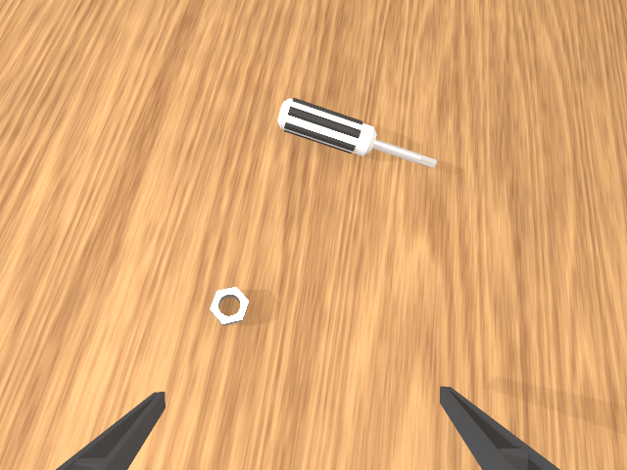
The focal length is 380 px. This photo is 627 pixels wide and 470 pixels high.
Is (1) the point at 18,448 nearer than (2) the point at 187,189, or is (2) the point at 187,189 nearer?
(1) the point at 18,448

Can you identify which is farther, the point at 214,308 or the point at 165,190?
the point at 165,190

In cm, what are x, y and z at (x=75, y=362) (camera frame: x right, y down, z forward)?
(-10.5, 5.7, 16.8)

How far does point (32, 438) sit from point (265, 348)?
0.331 feet

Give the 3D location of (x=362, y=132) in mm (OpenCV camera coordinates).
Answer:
(28, -58, 215)

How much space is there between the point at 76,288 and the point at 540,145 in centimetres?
29.4

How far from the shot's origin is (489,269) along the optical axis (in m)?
0.222

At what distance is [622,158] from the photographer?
0.273m

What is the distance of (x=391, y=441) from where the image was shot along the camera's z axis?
18.1 cm

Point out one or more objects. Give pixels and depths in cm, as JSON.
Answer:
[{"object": "nut", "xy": [220, 298], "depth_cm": 18.0}, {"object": "screwdriver", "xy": [339, 131], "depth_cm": 21.4}]

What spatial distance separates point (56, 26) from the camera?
222 mm

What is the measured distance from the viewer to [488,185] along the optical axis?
0.242 metres

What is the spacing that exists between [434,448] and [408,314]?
0.065 metres

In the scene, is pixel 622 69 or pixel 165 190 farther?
pixel 622 69

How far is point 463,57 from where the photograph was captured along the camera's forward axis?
277mm

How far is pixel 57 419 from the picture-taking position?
0.160 metres

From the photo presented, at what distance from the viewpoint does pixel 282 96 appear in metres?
0.236

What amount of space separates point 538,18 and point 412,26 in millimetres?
116
